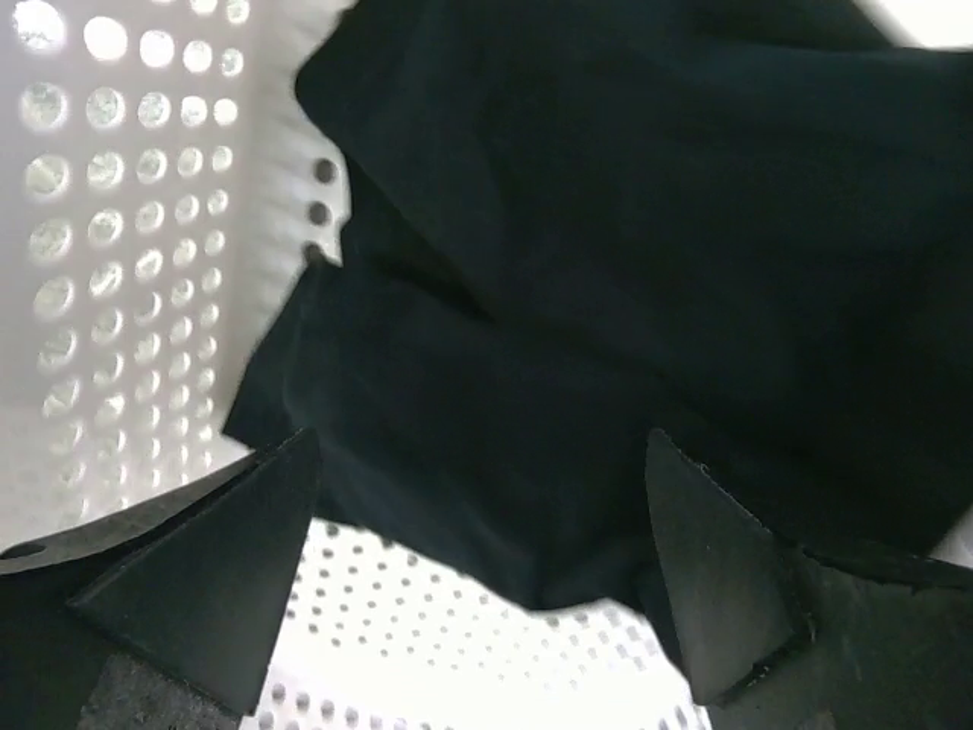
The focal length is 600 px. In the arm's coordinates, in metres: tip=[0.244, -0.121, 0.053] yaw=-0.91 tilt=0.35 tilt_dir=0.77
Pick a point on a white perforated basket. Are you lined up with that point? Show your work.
White perforated basket: pixel (171, 181)
Going straight down, the gripper lands at: (481, 403)
Gap right in the picture ≈ -0.065 m
Gap up in the picture ≈ 0.062 m
Picture right, in the arm's axes = (cos(yaw), sin(yaw)) = (cos(-0.91), sin(-0.91)) = (0.614, -0.790)
Picture up, in the arm's axes = (-sin(yaw), cos(yaw)) = (0.790, 0.614)
Move = gap right × picture right + gap up × picture up = -0.065 × (0.614, -0.790) + 0.062 × (0.790, 0.614) = (0.009, 0.089) m
Target = tip + move = (0.244, -0.121) + (0.009, 0.089) = (0.253, -0.032) m
Distance to move = √(0.009² + 0.089²) = 0.089 m
Lined up (within 0.02 m)? 0.089 ≥ 0.02, so no
